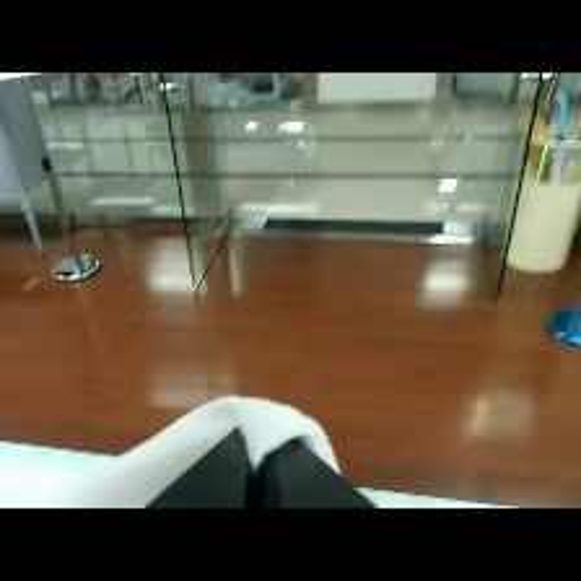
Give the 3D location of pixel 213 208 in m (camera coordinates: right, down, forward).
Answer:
(-0.077, -0.228, 1.189)

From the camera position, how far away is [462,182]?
1.067 m

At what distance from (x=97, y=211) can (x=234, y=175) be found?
311 millimetres

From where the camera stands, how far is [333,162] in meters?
1.099

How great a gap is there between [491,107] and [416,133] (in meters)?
0.124

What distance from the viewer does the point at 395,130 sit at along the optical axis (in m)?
1.044

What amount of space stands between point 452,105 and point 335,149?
208mm

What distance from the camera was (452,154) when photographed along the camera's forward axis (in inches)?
41.08

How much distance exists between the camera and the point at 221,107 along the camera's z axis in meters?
1.070

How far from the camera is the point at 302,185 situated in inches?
44.76

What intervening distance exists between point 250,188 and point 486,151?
1.407 feet

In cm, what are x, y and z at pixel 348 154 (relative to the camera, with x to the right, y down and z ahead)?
(17.6, -30.8, 108.6)

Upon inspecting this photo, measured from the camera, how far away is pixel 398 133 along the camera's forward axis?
1.045 metres

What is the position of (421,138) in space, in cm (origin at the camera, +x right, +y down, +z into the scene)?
(29.6, -32.2, 104.0)

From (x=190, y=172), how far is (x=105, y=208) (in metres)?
0.219

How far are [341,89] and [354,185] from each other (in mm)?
176

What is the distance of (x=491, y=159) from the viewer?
103.4 cm

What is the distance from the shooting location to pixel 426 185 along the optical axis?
42.74 inches
